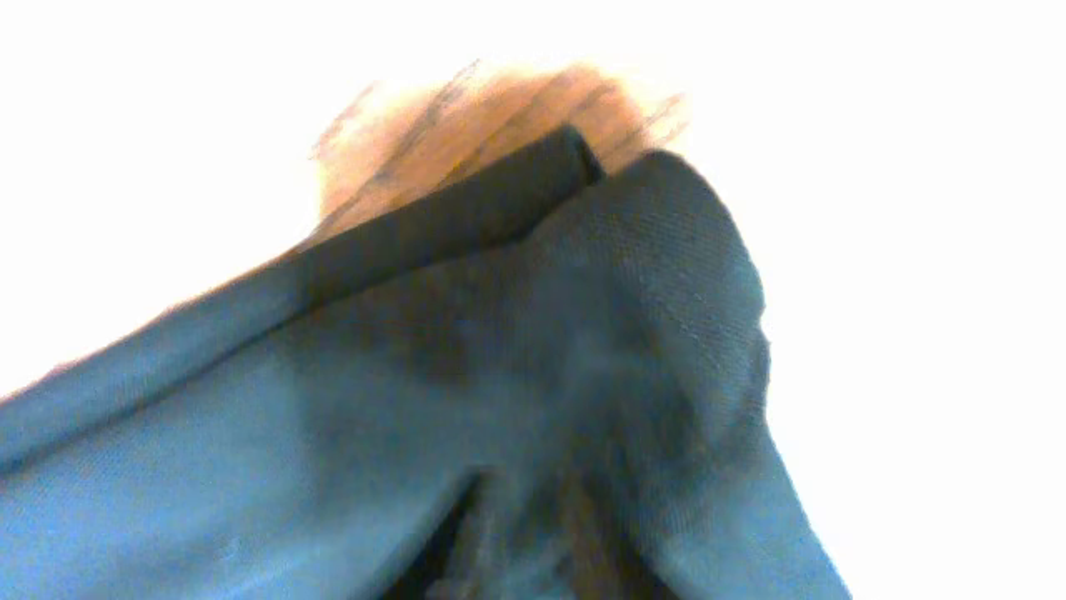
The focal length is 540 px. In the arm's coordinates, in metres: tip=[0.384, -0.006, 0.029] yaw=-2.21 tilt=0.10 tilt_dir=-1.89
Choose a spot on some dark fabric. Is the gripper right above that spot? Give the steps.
Dark fabric: at (508, 340)
Where the gripper would land: (515, 402)
Error right in the image ≈ -0.001 m
Error up in the image ≈ 0.015 m
Image right, in the arm's axes = (cos(yaw), sin(yaw)) = (cos(-2.21), sin(-2.21)) = (-0.597, -0.803)
Image up, in the arm's axes = (-sin(yaw), cos(yaw)) = (0.803, -0.597)
Move = error right × image right + error up × image up = -0.001 × (-0.597, -0.803) + 0.015 × (0.803, -0.597) = (0.013, -0.008) m
New position = tip + move = (0.384, -0.006) + (0.013, -0.008) = (0.397, -0.014) m
Distance to move = √(0.013² + (-0.008)²) = 0.015 m
Lined up (within 0.02 m)? 0.015 < 0.02, so yes
